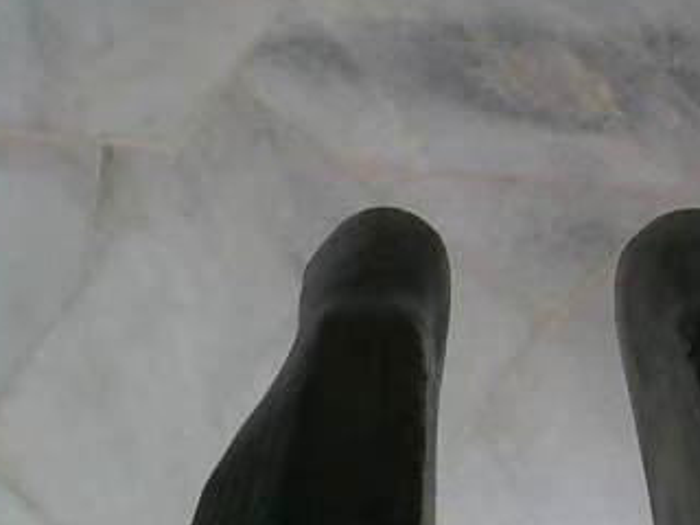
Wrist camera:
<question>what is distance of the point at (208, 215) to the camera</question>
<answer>27.5 inches.</answer>
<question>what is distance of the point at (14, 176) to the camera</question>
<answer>29.5 inches.</answer>
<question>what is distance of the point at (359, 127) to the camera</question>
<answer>25.8 inches.</answer>
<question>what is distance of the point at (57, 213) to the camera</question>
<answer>29.1 inches.</answer>
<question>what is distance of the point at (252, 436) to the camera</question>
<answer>3.0 inches.</answer>
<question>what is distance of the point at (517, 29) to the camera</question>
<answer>24.3 inches.</answer>
